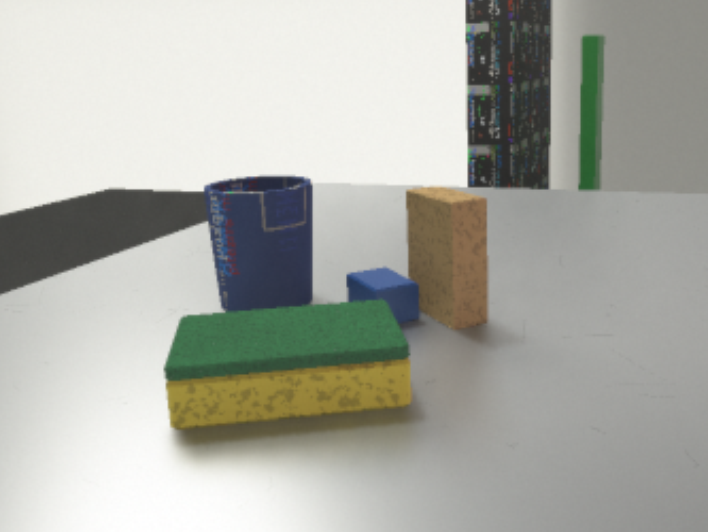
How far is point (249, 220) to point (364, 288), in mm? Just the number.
78

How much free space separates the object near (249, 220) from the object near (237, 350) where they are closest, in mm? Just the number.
69

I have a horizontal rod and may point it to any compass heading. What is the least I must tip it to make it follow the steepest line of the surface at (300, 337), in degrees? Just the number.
0

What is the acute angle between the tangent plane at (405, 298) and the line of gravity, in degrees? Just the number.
1

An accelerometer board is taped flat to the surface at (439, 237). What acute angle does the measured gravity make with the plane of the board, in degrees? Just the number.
0

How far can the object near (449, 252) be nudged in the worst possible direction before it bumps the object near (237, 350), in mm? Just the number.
46

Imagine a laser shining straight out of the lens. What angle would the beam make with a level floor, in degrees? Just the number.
16

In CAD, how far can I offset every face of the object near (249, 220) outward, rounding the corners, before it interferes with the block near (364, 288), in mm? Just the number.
27

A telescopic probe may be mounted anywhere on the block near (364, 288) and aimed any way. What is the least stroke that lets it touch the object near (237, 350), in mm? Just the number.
32

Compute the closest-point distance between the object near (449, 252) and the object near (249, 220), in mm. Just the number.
60

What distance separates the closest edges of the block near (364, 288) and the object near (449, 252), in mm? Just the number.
8

